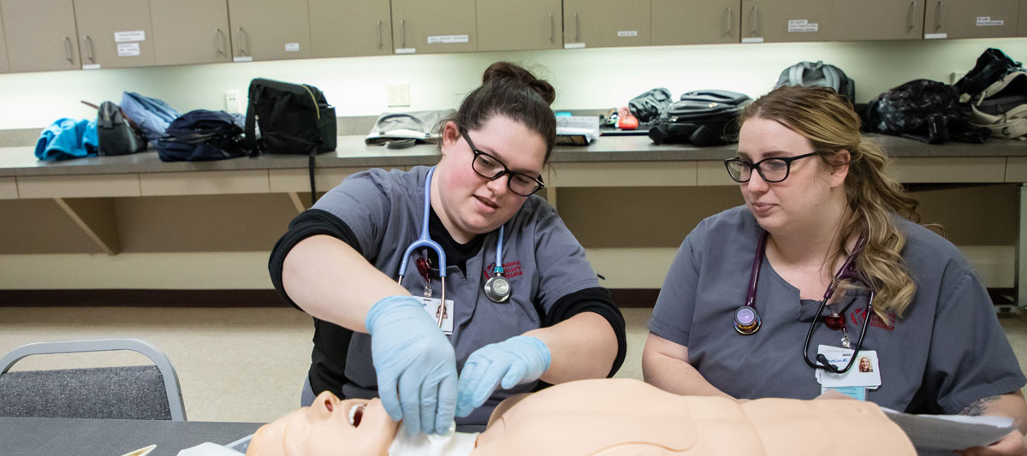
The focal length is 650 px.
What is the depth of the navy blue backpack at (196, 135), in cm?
279.5
